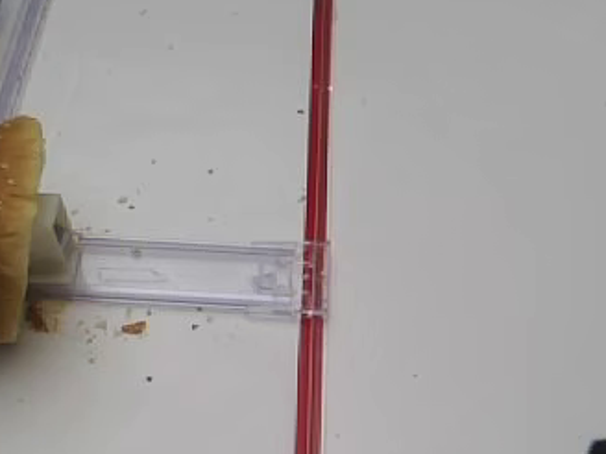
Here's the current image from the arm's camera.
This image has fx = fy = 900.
camera distance: the point at x=601, y=168 less than the point at x=122, y=314?
A. No B. Yes
A. No
depth from camera for the point at x=520, y=340
A. 39.6 cm B. 21.3 cm
A. 39.6 cm
The point at x=464, y=368 — depth?
A. 69.0 cm B. 38.5 cm
B. 38.5 cm
What is the distance between the camera and the point at x=26, y=406?
A. 23.4 cm B. 36.3 cm
B. 36.3 cm
In this picture, how far from the camera is the point at x=167, y=406?
A. 36.7 cm B. 77.5 cm C. 53.3 cm D. 112.5 cm
A. 36.7 cm
Compute the depth of the point at x=150, y=30 in camera coordinates.
A. 89.4 cm B. 51.3 cm C. 155.6 cm
B. 51.3 cm
How much is the distance from the point at x=601, y=168 to the point at x=150, y=30?
A. 53.0 cm B. 12.3 cm C. 25.5 cm
C. 25.5 cm
